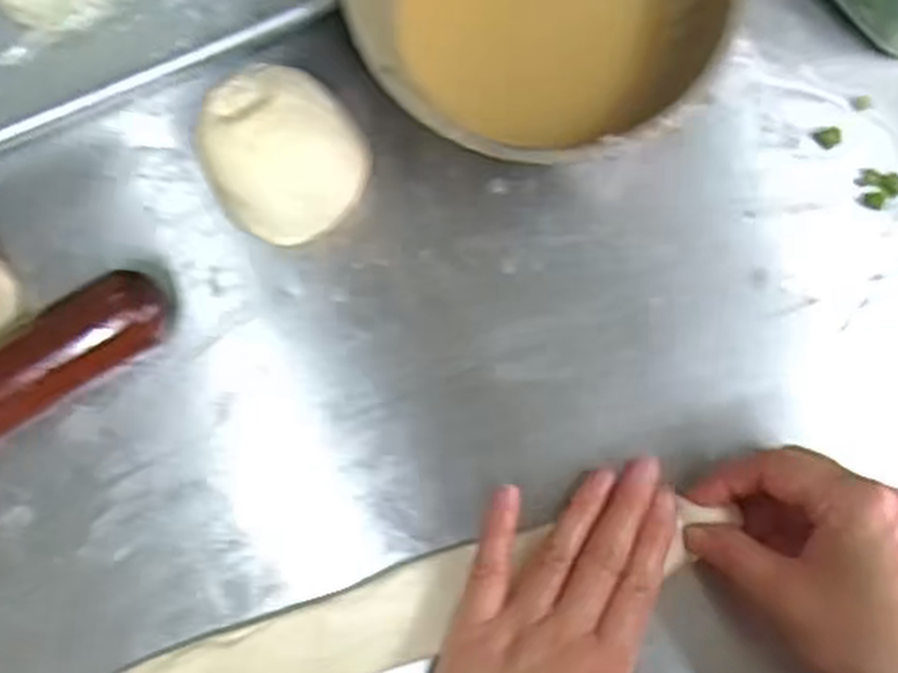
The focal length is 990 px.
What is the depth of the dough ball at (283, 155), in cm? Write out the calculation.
Edge pixels: (231, 76), (333, 228)
True span ≈ 8.4 cm
Span in the image = √((333 - 231)² + (228 - 76)²) = 183 px
Distance from the camera = focal length × true span / span in the image = 990 × 8.4 / 183 = 45.4 cm
